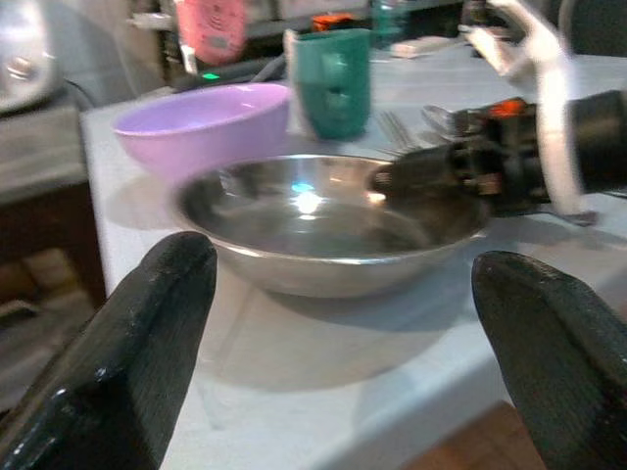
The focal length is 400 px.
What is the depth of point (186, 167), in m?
0.287
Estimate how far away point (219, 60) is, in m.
0.721
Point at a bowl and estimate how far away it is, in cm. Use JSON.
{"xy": [186, 134], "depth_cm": 26.3}
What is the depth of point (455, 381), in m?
0.162
